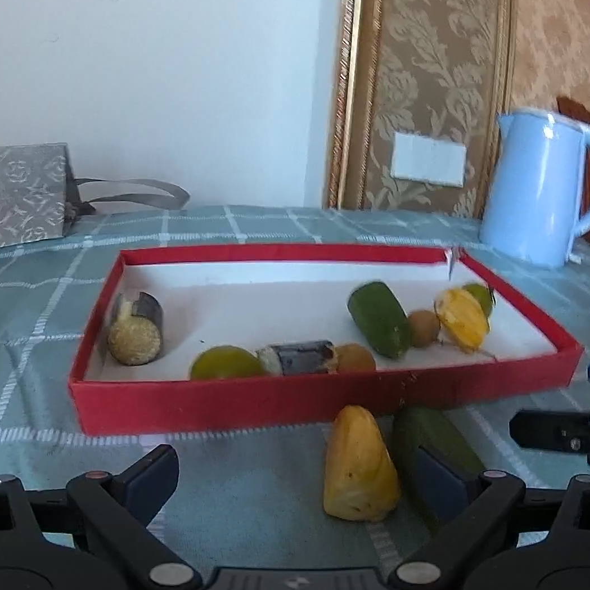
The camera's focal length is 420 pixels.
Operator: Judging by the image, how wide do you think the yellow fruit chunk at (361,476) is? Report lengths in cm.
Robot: ~2.7 cm
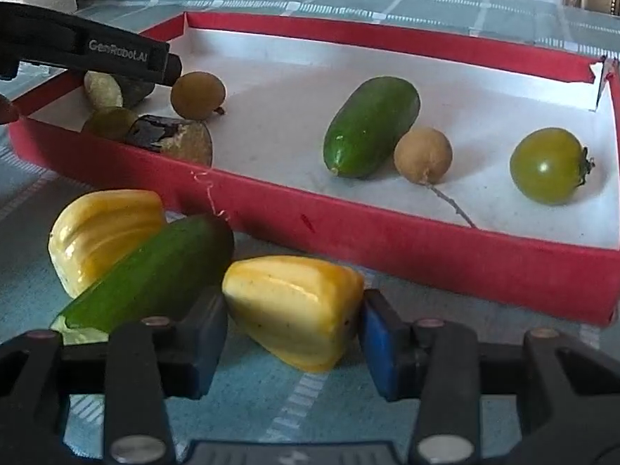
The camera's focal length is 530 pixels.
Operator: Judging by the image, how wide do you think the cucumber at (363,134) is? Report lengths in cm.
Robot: ~3.2 cm
